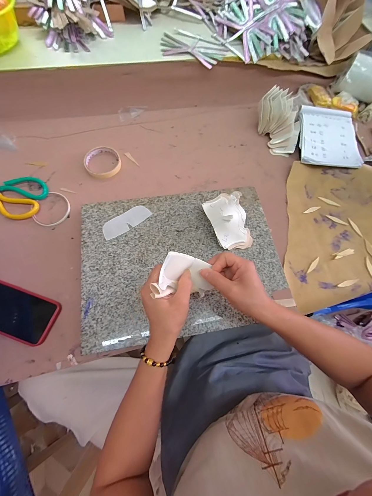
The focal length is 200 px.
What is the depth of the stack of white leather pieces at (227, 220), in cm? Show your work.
Edges: (220, 193), (234, 248)
True size ≈ 11.8 cm
Size in pixels = √((234 - 220)² + (248 - 193)²) = 57 px
Distance = focal length × true size / size in pixels = 200 × 11.8 / 57 = 41.4 cm
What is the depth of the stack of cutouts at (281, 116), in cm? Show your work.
Edges: (278, 86), (277, 155)
True size ≈ 18.6 cm
Size in pixels = √((278 - 277)² + (155 - 86)²) = 69 px
Distance = focal length × true size / size in pixels = 200 × 18.6 / 69 = 53.9 cm
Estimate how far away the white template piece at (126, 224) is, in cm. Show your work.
Edges: (103, 234), (149, 209)
True size ≈ 11.0 cm
Size in pixels = √((149 - 103)² + (234 - 209)²) = 52 px
Distance = focal length × true size / size in pixels = 200 × 11.0 / 52 = 42.3 cm
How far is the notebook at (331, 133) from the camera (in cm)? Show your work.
Edges: (300, 159), (363, 159)
True size ≈ 16.6 cm
Size in pixels = 363 - 300 = 63 px
Distance = focal length × true size / size in pixels = 200 × 16.6 / 63 = 52.7 cm
